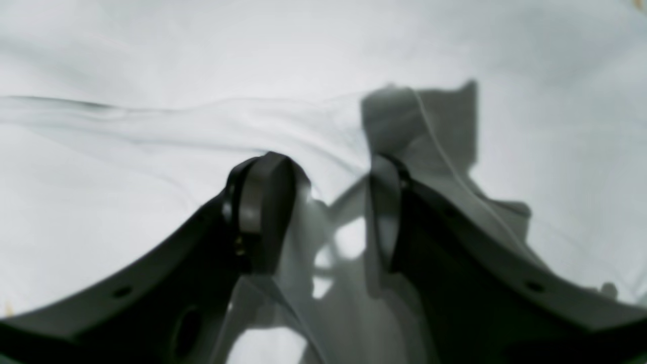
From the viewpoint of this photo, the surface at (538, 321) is 4.7 centimeters away.
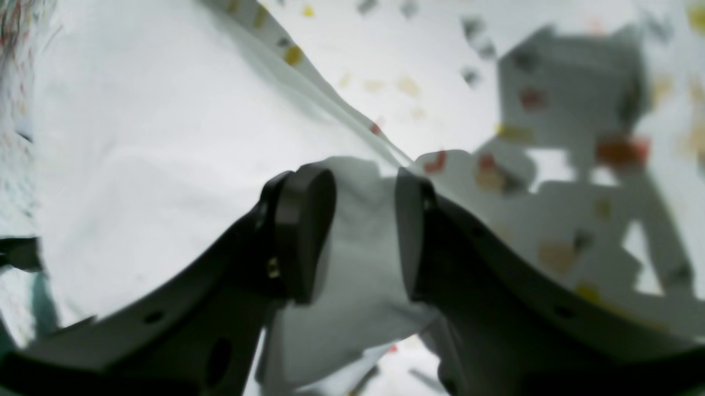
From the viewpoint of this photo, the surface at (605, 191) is 10.4 centimeters away.
